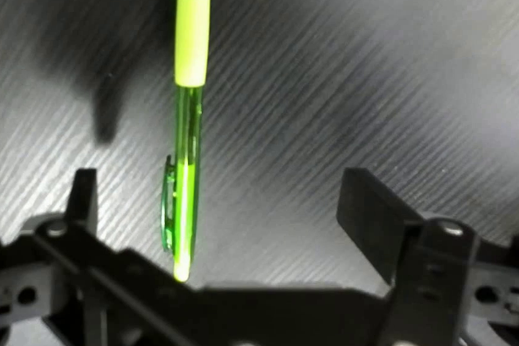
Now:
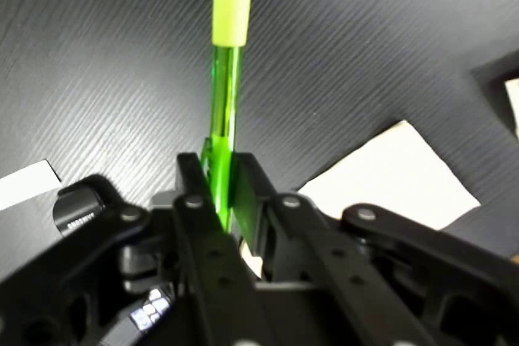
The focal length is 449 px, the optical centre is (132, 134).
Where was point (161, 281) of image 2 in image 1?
on the gripper
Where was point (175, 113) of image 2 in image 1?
hidden
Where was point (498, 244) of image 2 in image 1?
out of view
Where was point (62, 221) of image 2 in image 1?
out of view
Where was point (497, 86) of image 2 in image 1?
out of view
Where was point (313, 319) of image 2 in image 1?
on the gripper
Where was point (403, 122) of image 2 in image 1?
hidden
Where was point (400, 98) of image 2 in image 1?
hidden
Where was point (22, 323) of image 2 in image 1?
on the gripper
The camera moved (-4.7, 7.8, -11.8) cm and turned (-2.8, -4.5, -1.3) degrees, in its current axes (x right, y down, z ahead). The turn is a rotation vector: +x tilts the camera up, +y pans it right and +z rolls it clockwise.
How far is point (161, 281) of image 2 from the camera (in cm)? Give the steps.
Same point in image 1: it moves with the camera, so can't triangulate
Depth by eye ~ 12.5 cm
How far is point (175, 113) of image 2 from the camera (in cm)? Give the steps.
Same point in image 1: hidden, so can't triangulate
Depth by eye ~ 33.2 cm
